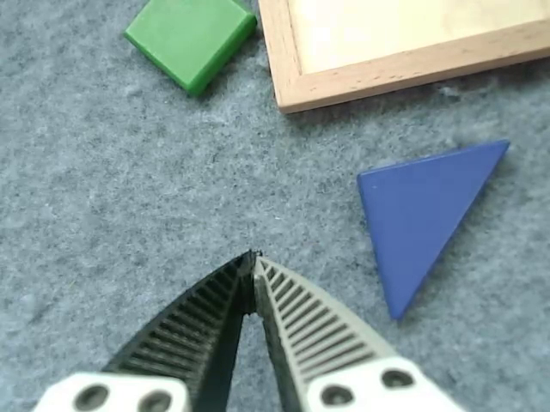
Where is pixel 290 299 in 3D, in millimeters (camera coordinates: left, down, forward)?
(-4, 24, 99)

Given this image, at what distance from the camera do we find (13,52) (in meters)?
0.158

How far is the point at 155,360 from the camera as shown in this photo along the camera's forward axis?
0.082 m

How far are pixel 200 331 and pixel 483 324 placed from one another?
8.8 centimetres

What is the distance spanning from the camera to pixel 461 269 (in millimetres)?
124

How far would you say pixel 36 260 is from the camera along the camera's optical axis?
0.149 m

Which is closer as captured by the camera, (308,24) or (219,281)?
(219,281)

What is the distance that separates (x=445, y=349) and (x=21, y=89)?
183 mm

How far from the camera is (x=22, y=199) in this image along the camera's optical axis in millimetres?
152

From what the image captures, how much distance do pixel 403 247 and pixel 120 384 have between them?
84 millimetres

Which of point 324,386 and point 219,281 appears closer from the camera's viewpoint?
point 324,386

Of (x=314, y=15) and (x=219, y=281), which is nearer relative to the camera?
(x=219, y=281)

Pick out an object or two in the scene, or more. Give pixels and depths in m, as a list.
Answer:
- dark blue triangle (421, 214): 0.118 m

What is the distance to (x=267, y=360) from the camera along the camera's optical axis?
0.132 meters

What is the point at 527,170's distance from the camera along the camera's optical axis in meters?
0.123

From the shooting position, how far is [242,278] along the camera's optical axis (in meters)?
0.115

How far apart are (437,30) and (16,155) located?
0.162m

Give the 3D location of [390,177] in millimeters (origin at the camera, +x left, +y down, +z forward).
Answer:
(-35, -9, 120)
